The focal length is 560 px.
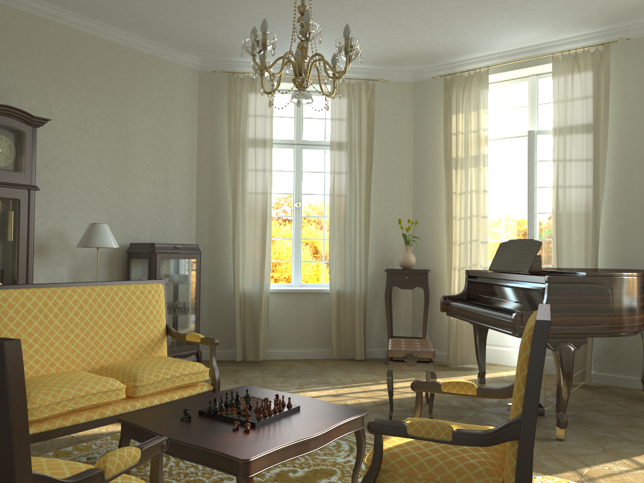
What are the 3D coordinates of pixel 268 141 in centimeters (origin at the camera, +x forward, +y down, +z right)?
(667, -119, -64)

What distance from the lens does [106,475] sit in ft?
4.99

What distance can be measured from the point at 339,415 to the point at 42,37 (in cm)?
464

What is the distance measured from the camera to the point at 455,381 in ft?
8.33

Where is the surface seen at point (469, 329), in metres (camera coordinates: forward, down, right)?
(6.42, 1.02, 1.70)

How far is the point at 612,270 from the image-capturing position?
180 inches

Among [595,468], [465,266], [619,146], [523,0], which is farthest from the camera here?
[465,266]

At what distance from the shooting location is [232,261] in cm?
676

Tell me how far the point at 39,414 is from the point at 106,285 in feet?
3.65

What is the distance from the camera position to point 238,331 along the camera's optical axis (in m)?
6.53

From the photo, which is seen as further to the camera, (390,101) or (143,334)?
(390,101)

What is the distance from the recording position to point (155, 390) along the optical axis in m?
3.34

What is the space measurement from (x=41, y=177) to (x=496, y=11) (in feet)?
15.0

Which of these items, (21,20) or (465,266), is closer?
(21,20)

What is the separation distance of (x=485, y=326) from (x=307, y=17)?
2.75 metres

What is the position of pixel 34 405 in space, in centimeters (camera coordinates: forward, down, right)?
(279, 82, -143)

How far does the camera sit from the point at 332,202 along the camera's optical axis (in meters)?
6.76

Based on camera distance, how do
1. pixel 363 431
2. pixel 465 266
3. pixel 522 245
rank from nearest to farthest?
pixel 363 431 → pixel 522 245 → pixel 465 266

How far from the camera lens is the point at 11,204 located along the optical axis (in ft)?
15.0

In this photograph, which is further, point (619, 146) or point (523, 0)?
point (619, 146)

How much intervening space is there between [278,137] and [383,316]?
265cm

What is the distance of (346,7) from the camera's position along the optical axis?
521cm

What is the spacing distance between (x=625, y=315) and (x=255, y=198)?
412 cm
